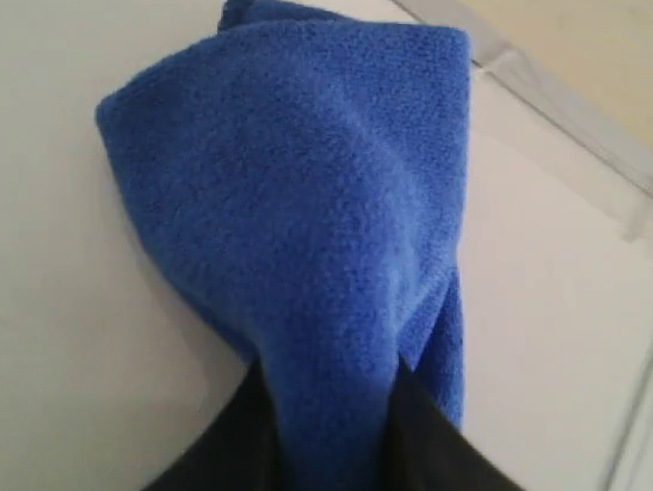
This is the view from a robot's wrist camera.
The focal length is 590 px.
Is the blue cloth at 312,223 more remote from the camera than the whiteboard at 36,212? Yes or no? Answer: No
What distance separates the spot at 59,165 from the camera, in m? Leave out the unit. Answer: 0.139
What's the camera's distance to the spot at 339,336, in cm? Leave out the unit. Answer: 9.6
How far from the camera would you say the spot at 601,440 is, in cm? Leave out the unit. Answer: 15.9
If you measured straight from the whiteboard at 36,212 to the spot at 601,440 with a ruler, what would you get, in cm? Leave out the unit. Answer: 15.3
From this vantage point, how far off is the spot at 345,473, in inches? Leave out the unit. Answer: 3.6
